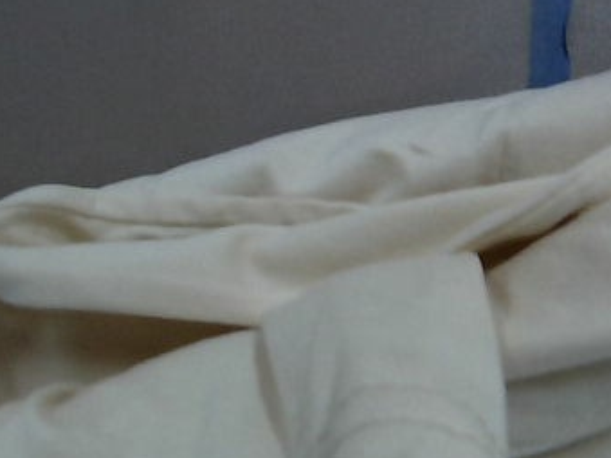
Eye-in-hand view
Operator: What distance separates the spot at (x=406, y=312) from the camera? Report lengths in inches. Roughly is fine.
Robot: 6
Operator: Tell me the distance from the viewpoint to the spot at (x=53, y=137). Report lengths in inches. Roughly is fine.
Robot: 8
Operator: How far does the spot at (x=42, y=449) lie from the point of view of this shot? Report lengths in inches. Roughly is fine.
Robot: 6
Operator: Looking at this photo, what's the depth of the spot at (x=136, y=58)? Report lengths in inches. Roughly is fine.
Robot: 8
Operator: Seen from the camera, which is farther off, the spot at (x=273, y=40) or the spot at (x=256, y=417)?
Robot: spot at (x=273, y=40)
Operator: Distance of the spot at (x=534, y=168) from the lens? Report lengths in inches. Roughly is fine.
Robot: 7
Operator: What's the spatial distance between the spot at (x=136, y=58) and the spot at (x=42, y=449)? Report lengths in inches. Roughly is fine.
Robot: 4
